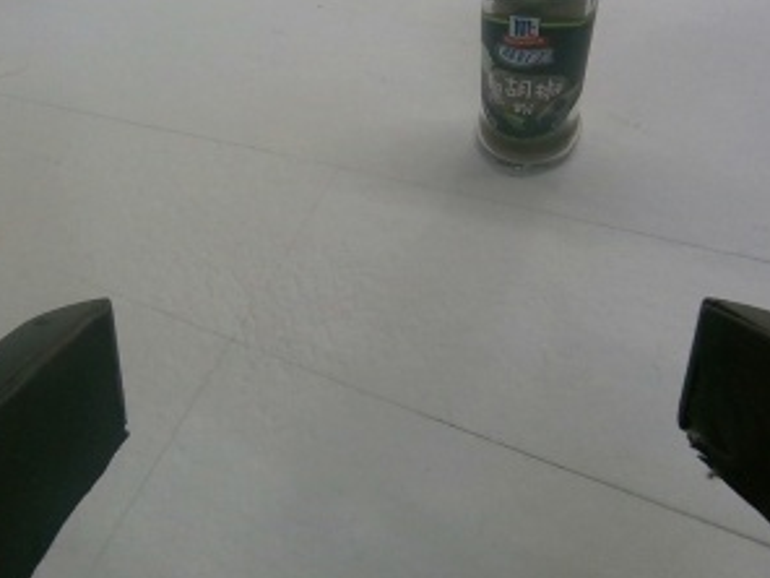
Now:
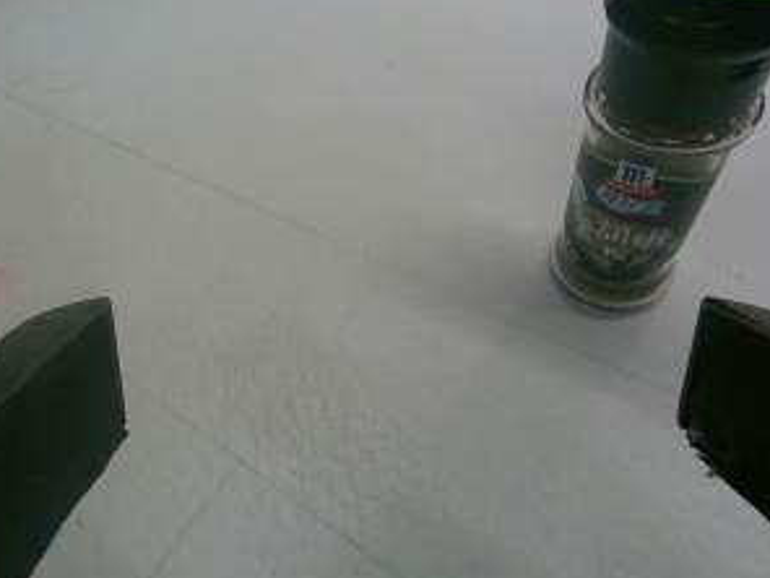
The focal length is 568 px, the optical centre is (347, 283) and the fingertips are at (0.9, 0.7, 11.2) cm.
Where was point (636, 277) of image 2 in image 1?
[547, 130]
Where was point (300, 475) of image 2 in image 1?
[285, 340]
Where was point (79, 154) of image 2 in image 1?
[41, 124]
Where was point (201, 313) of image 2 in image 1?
[178, 232]
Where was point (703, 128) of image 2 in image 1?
out of view
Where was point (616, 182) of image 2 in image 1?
[511, 38]
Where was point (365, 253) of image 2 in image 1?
[318, 160]
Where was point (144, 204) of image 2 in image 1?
[110, 154]
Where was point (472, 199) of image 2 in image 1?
[404, 102]
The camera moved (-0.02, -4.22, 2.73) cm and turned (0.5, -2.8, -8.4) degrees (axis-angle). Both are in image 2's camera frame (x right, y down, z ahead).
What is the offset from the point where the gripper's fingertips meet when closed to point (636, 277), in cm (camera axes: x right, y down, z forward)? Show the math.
Same point in image 1: (547, 130)
Lens distortion: small
Corrected for the turn = (547, 130) rotated by (-0.5, 2.8, 8.4) degrees = (599, 166)
Parallax in y = 166 - 277 = -111 px
Pixels from centre = 166 - 283 = -117 px
Depth = (focal length × move down - pixels from centre × move ahead) / parallax = (568 × (-4.22) - (-117) × 2.73) / (-111) = (-2396.96 - (-319.41)) / (-111) = -2077.55 / (-111) = 18.7 cm
Right of the camera = (x - centre x) × depth / focal length = (636 - 347) × 18.7 / 568 = 9.5 cm
Down from the camera = (y - centre y) × depth / focal length = (277 - 283) × 18.7 / 568 = -0.2 cm
From the fingertips = (right, down, depth) - fingertips = (9.5, -0.2, 18.7) - (0.9, 0.7, 11.2) = (8.6, -0.9, 7.5) cm
Would closing now pinch that exact spot? no
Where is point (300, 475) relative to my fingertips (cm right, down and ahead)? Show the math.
Same point in image 1: (285, 340)
Lens distortion: small
Corrected for the turn = (285, 340) rotated by (-0.5, 2.8, 8.4) degrees = (305, 337)
Parallax in y = 337 - 475 = -138 px
Pixels from centre = 337 - 283 = 54 px
Depth = (focal length × move down - pixels from centre × move ahead) / parallax = (568 × (-4.22) - 54 × 2.73) / (-138) = (-2396.96 - 147.42) / (-138) = -2544.38 / (-138) = 18.4 cm
Right of the camera = (x - centre x) × depth / focal length = (300 - 347) × 18.4 / 568 = -1.5 cm
Down from the camera = (y - centre y) × depth / focal length = (475 - 283) × 18.4 / 568 = 6.2 cm
From the fingertips = (right, down, depth) - fingertips = (-1.5, 6.2, 18.4) - (0.9, 0.7, 11.2) = (-2.4, 5.5, 7.2) cm
Would closing now pinch that exact spot? no
